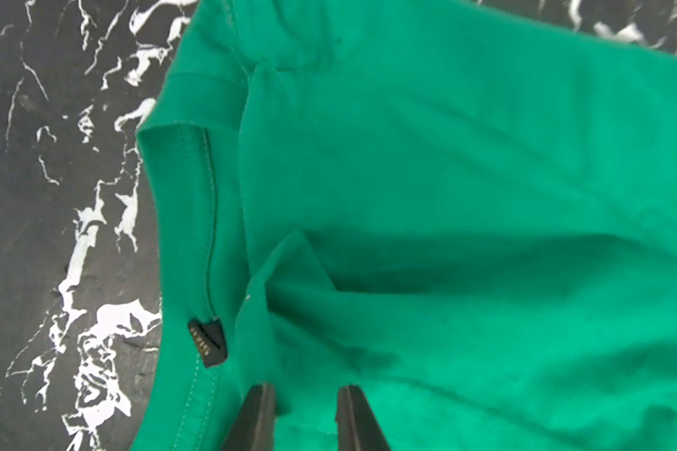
<question>Based on the wrist camera, what up or down move of the end effector aligns it with the collar at pixel x=187, y=234, in cm?</question>
<answer>0.7 centimetres up</answer>
<question>fingertips to the collar at pixel x=187, y=234, forward component along the gripper's pointing direction only?
A. 6.1 centimetres B. 2.9 centimetres C. 13.0 centimetres</question>
<answer>A</answer>
<question>Is the collar at pixel x=187, y=234 on the left or right of the gripper as seen in the photo?
A. left B. right</question>
<answer>A</answer>
